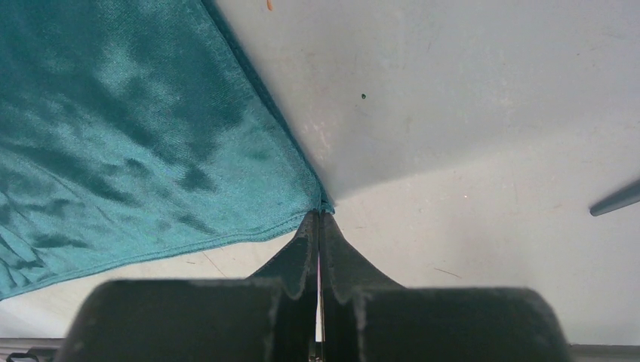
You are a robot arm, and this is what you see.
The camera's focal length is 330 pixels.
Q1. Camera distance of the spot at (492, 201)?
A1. 134 mm

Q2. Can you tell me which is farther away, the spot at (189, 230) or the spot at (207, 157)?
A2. The spot at (189, 230)

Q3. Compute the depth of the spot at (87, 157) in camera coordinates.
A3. 171 mm

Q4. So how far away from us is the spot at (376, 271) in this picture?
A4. 83 mm

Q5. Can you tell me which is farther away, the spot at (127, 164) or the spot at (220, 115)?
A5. The spot at (127, 164)

